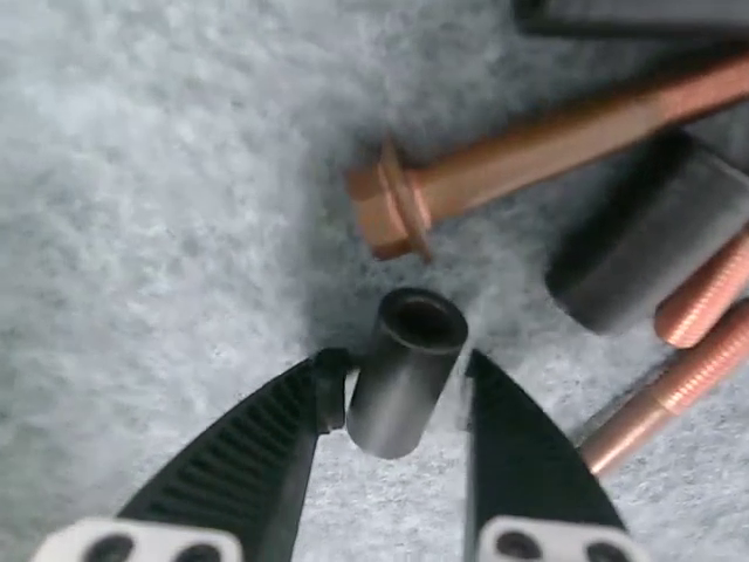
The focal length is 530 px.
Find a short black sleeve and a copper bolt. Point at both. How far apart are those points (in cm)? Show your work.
Short black sleeve: at (405, 374), depth: about 10.0 cm
Copper bolt: at (526, 151), depth: about 8.0 cm
Difference in the image plane: about 4.1 cm
Depth difference = 10.0 - 8.0 = 2.0 cm
Straight-line distance = sqrt(difference in the image plane^2 + depth difference^2) = sqrt(4.1^2 + 2.0^2) = 4.6 cm
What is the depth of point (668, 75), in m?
0.08
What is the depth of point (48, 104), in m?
0.08
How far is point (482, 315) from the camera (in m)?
0.11
